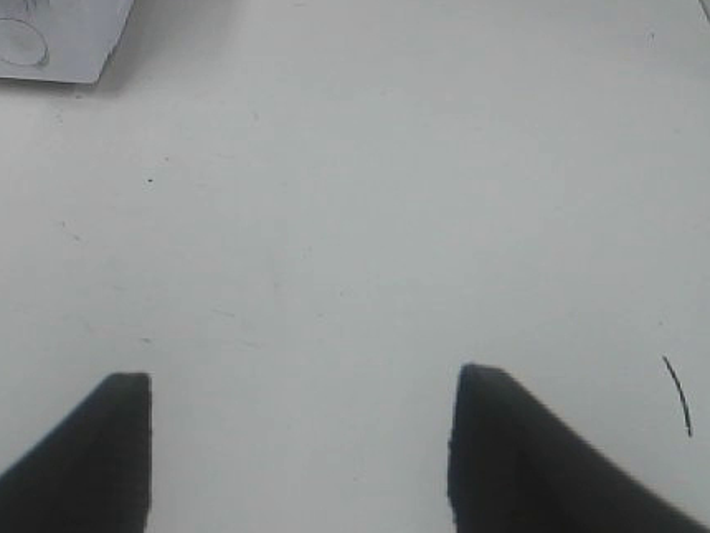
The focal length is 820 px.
Along where the gripper points, the separation between its tips and the round white button located at (12, 38) is 16.1 inches.
With respect to the gripper tips, the lateral displacement of the round white button located at (12, 38) is 6.5 inches left.
